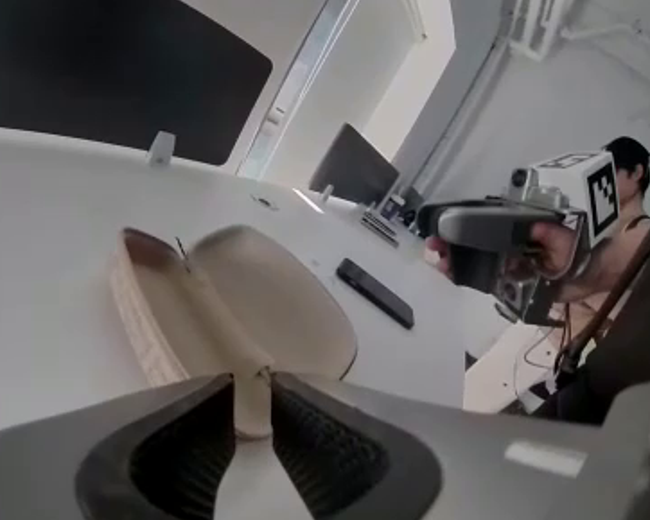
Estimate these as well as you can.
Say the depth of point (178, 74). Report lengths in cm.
~32.9 centimetres
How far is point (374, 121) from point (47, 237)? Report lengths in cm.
~168.6 centimetres
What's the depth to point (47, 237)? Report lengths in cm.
~14.9 centimetres
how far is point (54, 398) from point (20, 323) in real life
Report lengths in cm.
~5.5 centimetres
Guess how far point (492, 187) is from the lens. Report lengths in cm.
~267.5 centimetres
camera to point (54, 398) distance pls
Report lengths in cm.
~8.8 centimetres
